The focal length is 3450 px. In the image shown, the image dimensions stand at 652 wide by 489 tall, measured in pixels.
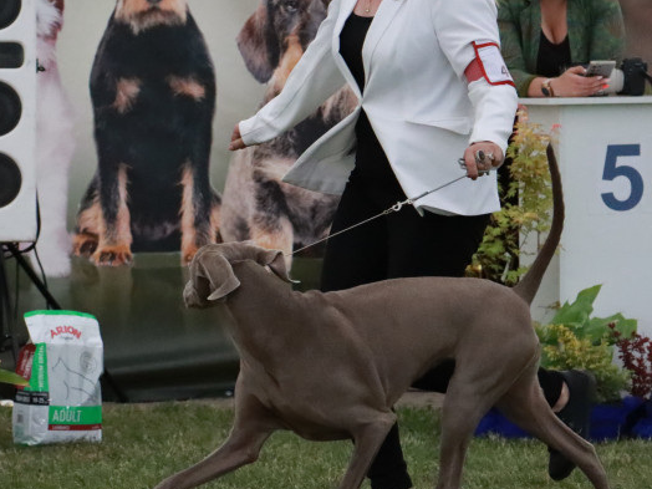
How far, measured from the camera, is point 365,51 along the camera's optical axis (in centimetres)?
925

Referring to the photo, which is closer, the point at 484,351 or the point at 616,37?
the point at 484,351

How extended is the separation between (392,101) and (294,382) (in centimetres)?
111

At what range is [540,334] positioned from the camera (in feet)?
43.7

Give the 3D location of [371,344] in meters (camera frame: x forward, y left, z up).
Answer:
(8.63, -0.11, -0.25)

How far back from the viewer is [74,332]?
13.6 m

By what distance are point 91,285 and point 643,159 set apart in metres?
3.18

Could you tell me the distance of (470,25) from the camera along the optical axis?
9.08 m

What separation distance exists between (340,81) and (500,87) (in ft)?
2.96

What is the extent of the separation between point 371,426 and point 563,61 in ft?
23.7

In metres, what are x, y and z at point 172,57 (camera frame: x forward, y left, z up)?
(16.31, 0.73, 0.88)

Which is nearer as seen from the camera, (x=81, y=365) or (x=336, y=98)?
(x=81, y=365)

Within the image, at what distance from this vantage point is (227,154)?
1655 centimetres

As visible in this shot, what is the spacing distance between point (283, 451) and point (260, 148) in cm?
452

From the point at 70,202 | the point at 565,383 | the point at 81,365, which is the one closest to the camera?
the point at 565,383

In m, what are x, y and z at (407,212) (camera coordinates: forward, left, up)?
(9.28, -0.22, 0.09)

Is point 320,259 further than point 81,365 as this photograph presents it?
Yes

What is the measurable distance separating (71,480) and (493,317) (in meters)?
2.92

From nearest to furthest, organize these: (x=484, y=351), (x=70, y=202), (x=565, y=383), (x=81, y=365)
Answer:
(x=484, y=351), (x=565, y=383), (x=81, y=365), (x=70, y=202)

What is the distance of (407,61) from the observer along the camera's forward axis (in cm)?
915

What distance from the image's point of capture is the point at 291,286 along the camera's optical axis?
864 cm

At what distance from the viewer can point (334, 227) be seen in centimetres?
973

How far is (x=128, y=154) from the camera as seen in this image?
53.5 feet
